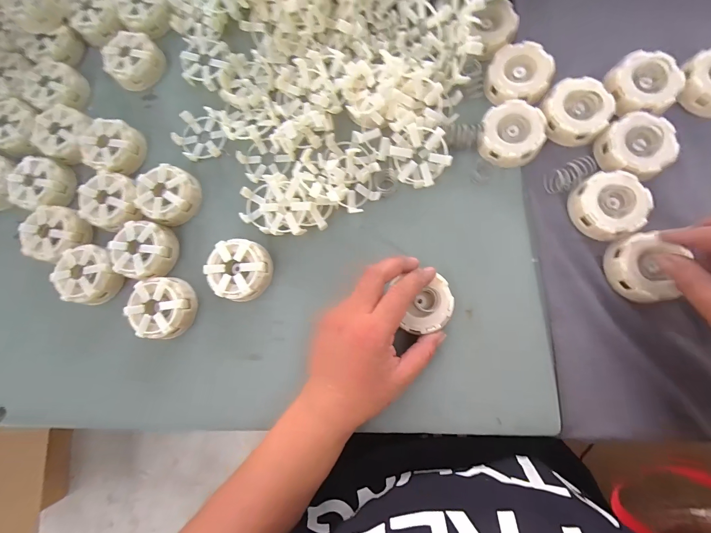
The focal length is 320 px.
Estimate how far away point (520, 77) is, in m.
0.319
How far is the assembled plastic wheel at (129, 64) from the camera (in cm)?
37.3
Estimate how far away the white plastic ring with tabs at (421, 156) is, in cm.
32.1
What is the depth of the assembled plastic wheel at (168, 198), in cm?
35.0
